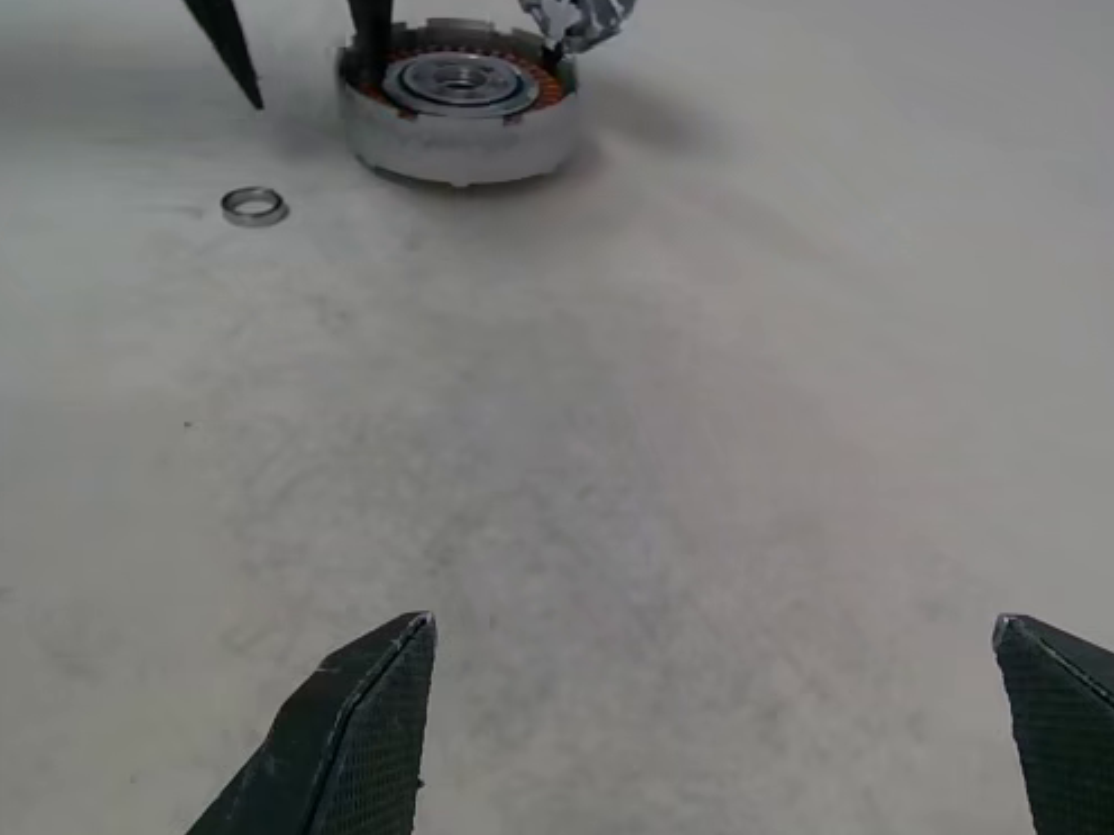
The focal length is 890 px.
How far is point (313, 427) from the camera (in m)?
0.212
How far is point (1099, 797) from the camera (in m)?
0.081
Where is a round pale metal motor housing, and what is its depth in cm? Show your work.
Location: (470, 108)
Endpoints: (340, 103), (578, 103)
Apparent size = 578 − 340 = 238 px
True size ≈ 8.1 cm
Depth = focal length × true size / apparent size = 890 × 8.1 / 238 = 30.3 cm
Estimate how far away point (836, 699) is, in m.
0.178
